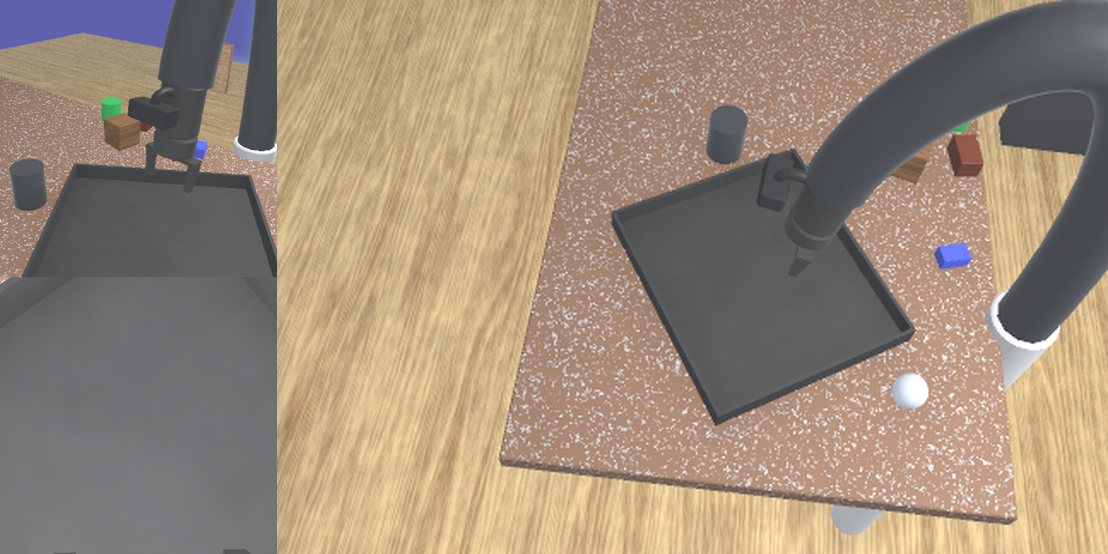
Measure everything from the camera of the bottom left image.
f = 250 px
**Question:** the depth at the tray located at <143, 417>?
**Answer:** Looks like 7 inches.

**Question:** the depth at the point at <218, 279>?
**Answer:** Looks like 7 inches.

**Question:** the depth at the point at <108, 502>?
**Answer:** Looks like 7 inches.

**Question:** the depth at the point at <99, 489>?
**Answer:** Looks like 7 inches.

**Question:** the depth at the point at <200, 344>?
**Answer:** Looks like 7 inches.

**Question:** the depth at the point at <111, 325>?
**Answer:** Looks like 7 inches.

